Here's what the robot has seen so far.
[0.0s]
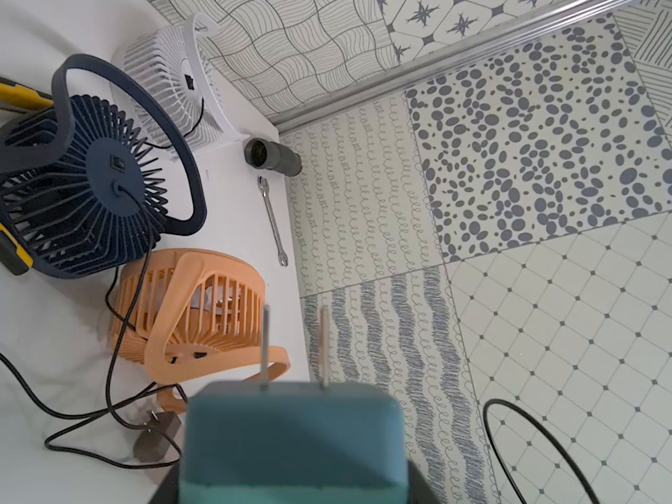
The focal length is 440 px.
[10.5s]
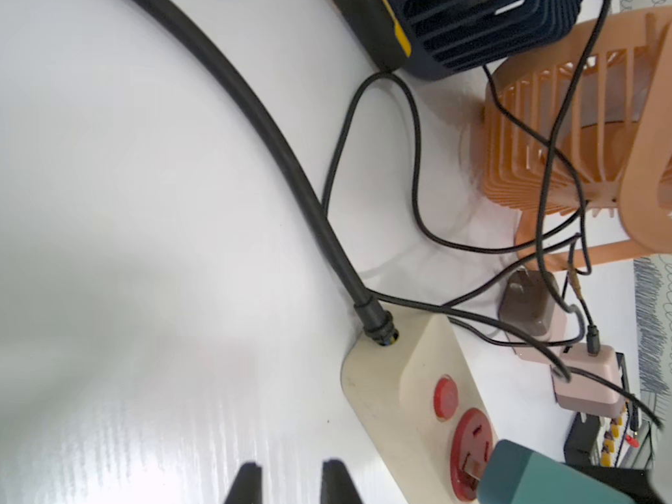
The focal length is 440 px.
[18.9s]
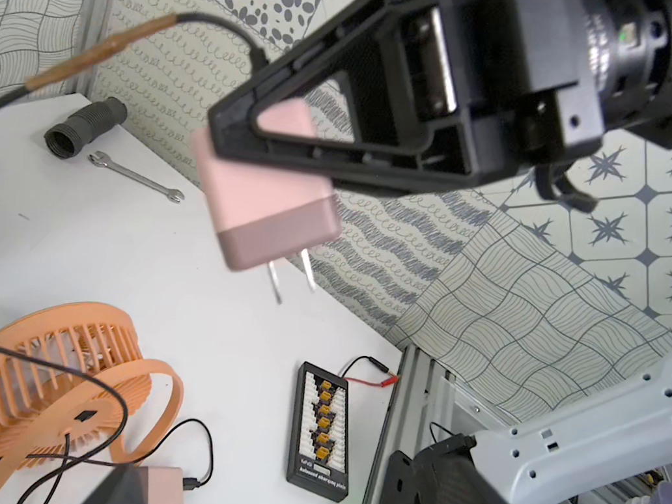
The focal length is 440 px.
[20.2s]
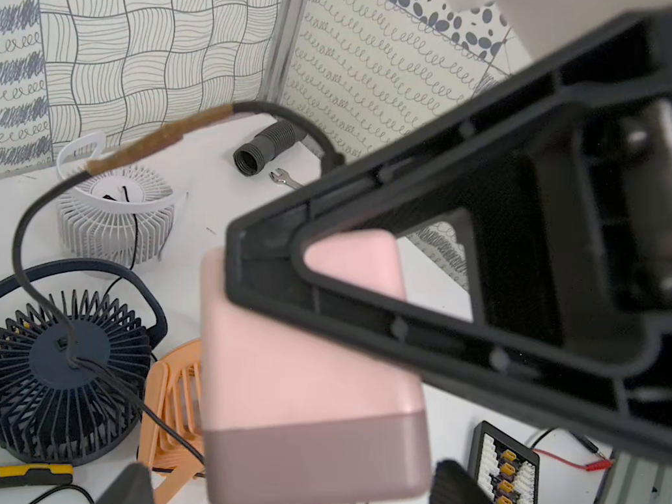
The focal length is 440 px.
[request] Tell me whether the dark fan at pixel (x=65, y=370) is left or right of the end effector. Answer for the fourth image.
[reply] Left.
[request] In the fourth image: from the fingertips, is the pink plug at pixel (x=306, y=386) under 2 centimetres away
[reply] No.
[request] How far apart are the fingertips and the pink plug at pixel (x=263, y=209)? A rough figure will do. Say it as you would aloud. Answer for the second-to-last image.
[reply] Eight centimetres.
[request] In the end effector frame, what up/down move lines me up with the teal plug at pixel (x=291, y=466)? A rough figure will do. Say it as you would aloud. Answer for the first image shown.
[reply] Two centimetres up.
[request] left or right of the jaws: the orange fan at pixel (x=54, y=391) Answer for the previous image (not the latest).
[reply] Left.
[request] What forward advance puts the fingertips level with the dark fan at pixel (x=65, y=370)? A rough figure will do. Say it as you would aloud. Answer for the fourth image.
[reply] Twenty-one centimetres.
